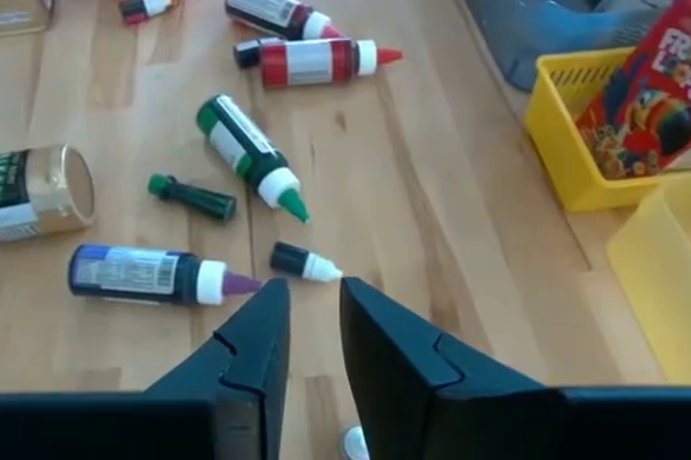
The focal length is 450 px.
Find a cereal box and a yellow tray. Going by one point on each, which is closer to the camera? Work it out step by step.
Cereal box: at (650, 122), depth ≈ 28.4 cm
Yellow tray: at (668, 242), depth ≈ 25.2 cm
Compare the depths: 25.2 < 28.4
Closer: yellow tray
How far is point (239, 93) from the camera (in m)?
0.39
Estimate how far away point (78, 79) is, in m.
0.40
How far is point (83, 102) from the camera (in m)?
0.38
